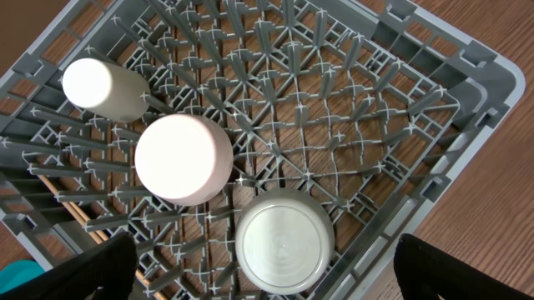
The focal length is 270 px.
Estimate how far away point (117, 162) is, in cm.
38.6
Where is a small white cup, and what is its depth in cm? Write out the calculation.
Pixel: (104, 87)
Endpoints: (97, 113), (115, 65)
Size in pixels = √((115 − 97)² + (113 − 65)²) = 51 px
Actual size ≈ 6.1 cm
Distance from the camera = focal length × actual size / size in pixels = 270 × 6.1 / 51 = 32.3 cm
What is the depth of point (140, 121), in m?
0.41
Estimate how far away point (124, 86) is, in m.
0.33
